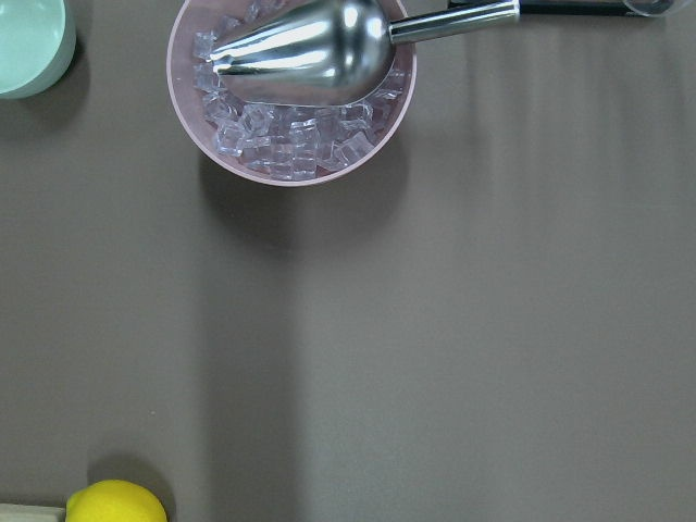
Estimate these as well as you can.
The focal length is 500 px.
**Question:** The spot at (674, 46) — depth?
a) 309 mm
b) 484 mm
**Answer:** b

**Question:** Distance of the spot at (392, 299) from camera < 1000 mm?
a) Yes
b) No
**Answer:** a

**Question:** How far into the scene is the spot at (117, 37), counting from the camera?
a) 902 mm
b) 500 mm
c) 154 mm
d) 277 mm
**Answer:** b

